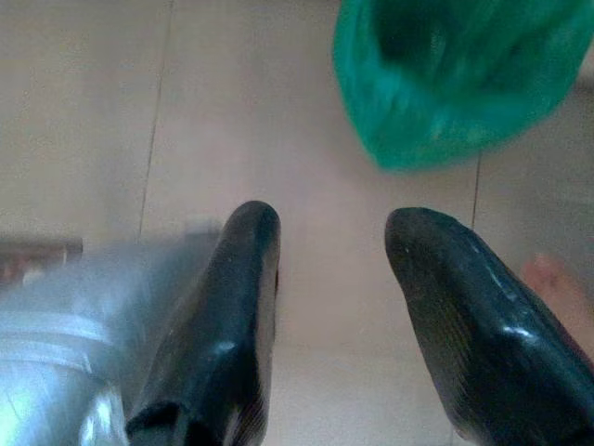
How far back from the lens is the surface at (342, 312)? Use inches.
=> I'd say 23.9 in.
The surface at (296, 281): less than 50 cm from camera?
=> Nope
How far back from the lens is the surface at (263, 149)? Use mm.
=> The depth is 643 mm.
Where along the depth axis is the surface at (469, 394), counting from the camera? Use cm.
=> The camera is 6.3 cm from the surface at (469, 394).
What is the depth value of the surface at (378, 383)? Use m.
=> Approximately 0.595 m.
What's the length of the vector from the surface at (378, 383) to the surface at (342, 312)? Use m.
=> The distance is about 0.125 m.
